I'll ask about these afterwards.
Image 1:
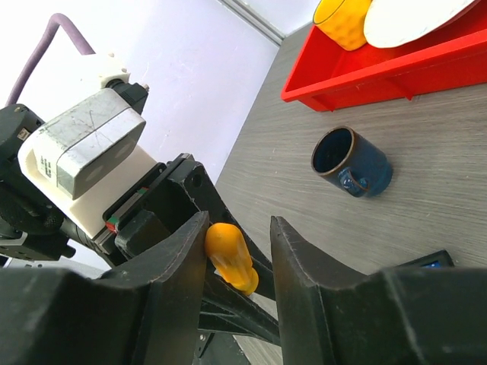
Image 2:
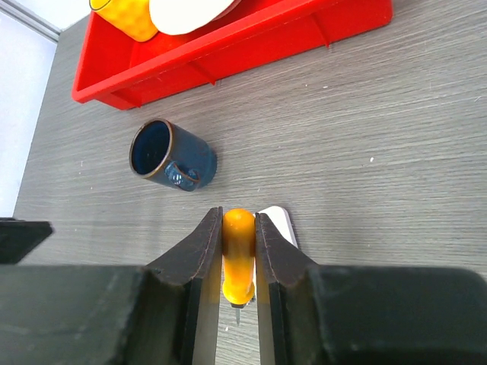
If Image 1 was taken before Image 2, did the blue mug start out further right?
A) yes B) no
A)
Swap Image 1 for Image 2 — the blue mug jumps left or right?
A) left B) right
A)
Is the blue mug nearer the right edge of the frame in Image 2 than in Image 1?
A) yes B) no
B)
